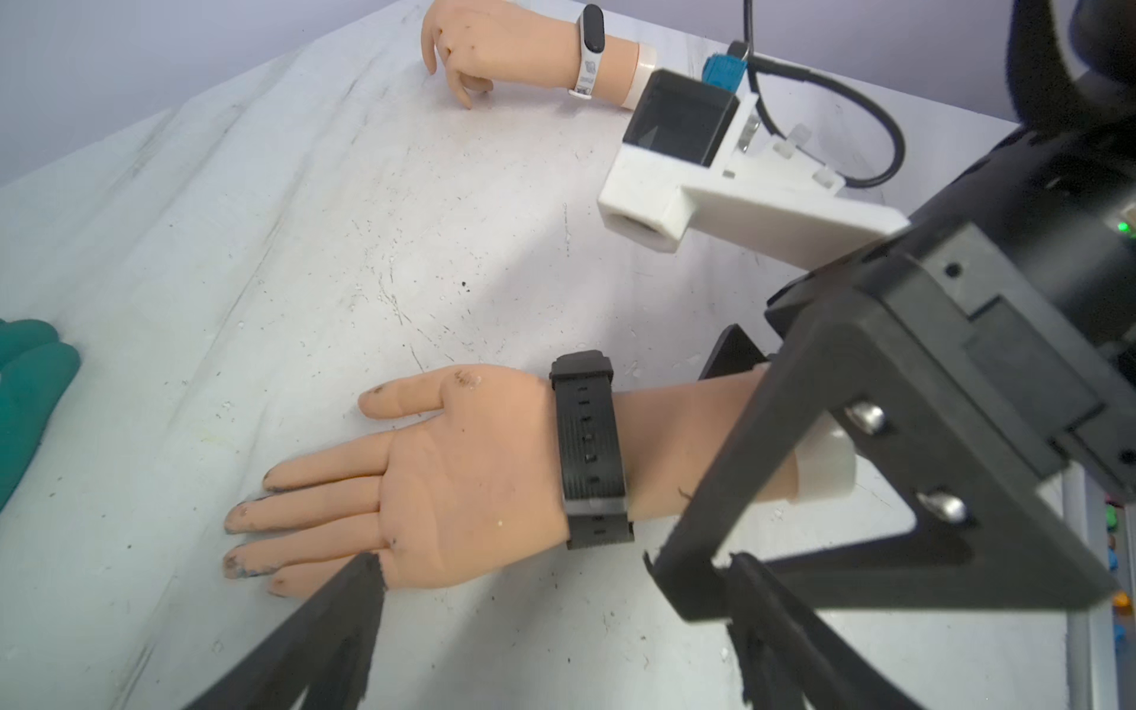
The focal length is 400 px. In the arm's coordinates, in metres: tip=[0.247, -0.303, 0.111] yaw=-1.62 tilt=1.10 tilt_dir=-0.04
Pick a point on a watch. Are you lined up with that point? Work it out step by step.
Watch: pixel (593, 481)
Spot straight below the gripper: (562, 612)
Offset right in the image ≈ 0.011 m
Offset up in the image ≈ 0.033 m
Image right, in the arm's axes = (cos(yaw), sin(yaw)) = (cos(-1.62), sin(-1.62)) = (-0.049, -0.999)
Image up, in the arm's axes = (-sin(yaw), cos(yaw)) = (0.999, -0.049)
Move = offset right × image right + offset up × image up = 0.011 × (-0.049, -0.999) + 0.033 × (0.999, -0.049) = (0.032, -0.013) m
Target = tip + move = (0.247, -0.303) + (0.032, -0.013) = (0.279, -0.316) m
Distance to move = √(0.032² + (-0.013)²) = 0.035 m
Lined up (within 0.02 m)? 0.035 ≥ 0.02, so no
